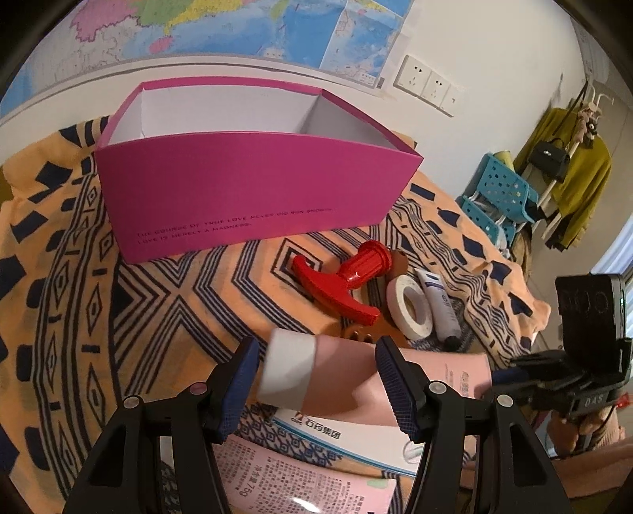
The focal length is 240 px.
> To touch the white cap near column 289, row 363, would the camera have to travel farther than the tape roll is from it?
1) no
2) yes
1
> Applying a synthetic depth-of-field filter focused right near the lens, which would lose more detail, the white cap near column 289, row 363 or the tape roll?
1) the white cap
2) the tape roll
2
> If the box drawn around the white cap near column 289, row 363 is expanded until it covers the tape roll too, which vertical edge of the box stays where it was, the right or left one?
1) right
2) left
2
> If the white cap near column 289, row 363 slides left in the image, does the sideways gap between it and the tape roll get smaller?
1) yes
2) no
2
